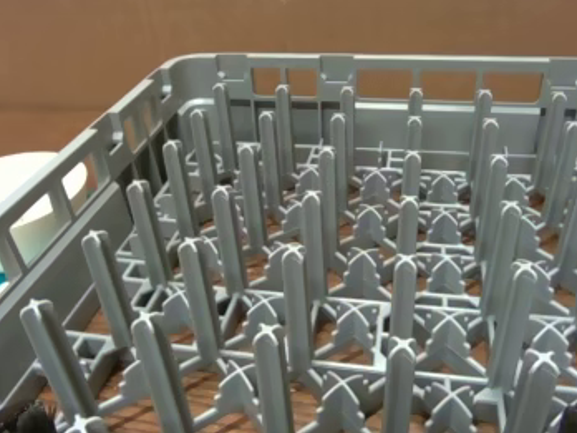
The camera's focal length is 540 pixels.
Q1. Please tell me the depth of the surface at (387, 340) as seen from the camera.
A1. 305 mm

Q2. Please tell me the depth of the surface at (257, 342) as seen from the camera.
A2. 211 mm

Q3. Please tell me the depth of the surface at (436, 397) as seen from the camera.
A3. 266 mm

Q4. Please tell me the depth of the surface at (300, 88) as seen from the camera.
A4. 470 mm

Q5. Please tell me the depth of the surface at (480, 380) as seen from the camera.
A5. 274 mm

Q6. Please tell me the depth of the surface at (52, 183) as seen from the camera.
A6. 324 mm

